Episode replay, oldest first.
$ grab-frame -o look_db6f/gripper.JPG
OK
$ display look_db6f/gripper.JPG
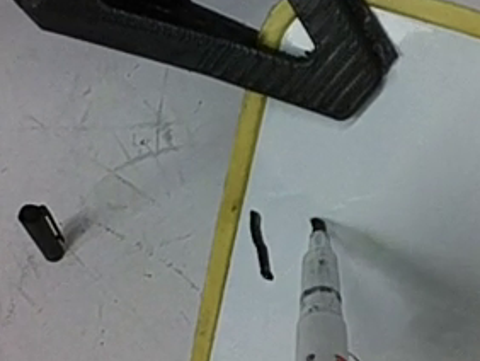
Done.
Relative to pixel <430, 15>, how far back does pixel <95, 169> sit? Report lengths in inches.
8.4 inches.
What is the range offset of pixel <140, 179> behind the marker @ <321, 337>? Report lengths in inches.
8.7 inches.
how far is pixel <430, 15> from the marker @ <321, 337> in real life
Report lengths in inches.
2.7 inches.
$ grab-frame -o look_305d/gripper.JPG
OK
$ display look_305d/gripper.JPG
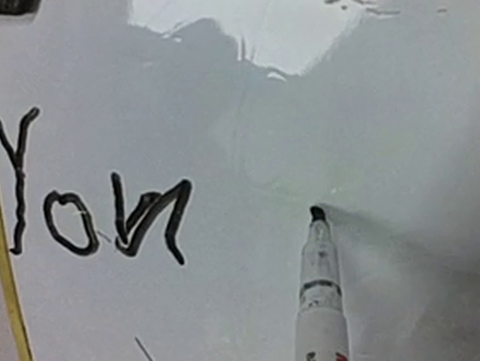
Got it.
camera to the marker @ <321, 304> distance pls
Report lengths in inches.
4.3 inches.
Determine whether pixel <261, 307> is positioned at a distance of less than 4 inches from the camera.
No.
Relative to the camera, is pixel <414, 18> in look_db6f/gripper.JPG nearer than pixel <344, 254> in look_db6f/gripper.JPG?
Yes.
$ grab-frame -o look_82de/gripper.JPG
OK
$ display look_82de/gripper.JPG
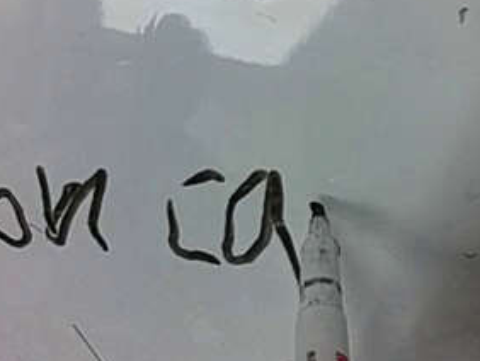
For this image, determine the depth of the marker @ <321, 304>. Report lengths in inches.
4.3 inches.
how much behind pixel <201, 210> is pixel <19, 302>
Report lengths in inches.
1.2 inches.
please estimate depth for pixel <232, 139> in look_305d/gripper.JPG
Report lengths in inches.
5.3 inches.
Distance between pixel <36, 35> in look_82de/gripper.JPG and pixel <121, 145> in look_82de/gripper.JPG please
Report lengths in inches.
1.4 inches.
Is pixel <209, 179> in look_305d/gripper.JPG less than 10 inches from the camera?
Yes.
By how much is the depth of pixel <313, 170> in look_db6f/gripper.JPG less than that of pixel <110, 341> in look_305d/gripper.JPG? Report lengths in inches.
1.3 inches.
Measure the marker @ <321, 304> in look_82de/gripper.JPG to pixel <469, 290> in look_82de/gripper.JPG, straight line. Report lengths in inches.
1.8 inches.
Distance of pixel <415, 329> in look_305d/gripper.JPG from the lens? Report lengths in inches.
5.4 inches.
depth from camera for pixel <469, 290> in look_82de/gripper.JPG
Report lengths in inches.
5.2 inches.
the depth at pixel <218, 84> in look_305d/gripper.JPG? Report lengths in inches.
5.2 inches.
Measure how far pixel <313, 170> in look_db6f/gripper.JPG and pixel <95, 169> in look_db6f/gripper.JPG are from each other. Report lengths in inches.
8.5 inches.
